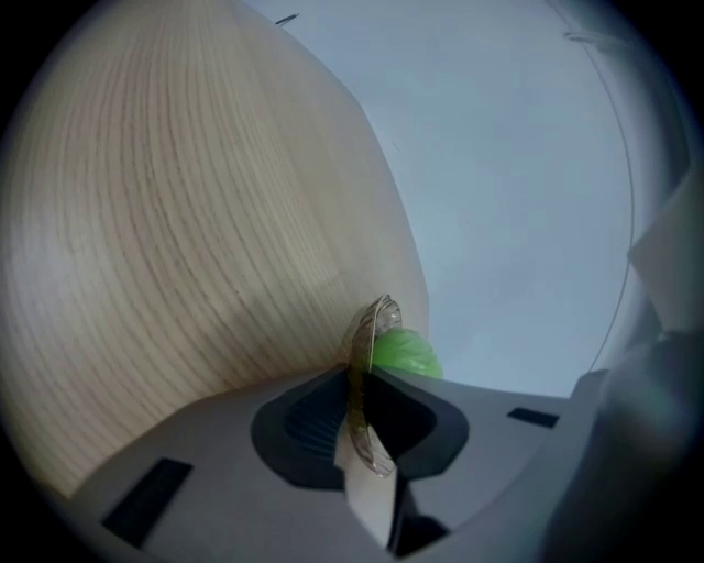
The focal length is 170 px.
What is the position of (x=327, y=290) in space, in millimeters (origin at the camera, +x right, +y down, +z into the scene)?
(-21, 7, 134)

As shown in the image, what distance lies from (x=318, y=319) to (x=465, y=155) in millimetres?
804

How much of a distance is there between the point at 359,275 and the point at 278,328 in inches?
4.58

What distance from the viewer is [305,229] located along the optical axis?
12.3 centimetres

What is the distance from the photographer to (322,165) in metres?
0.16

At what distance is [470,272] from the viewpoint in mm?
697

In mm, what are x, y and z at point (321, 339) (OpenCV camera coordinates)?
(-23, 43, 120)

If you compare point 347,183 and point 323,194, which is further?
point 347,183

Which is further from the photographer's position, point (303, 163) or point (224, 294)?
point (303, 163)

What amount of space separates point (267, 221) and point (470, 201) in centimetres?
77.8

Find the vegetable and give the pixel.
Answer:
(406, 355)

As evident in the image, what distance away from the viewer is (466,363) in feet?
3.08

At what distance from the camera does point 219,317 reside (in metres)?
0.06

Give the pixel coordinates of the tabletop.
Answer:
[166, 219]

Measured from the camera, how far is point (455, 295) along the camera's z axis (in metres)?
0.77

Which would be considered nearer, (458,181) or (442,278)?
(458,181)

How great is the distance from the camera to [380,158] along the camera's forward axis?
1.584 feet

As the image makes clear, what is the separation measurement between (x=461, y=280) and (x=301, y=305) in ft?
2.77

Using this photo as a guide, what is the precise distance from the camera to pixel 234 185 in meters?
0.07
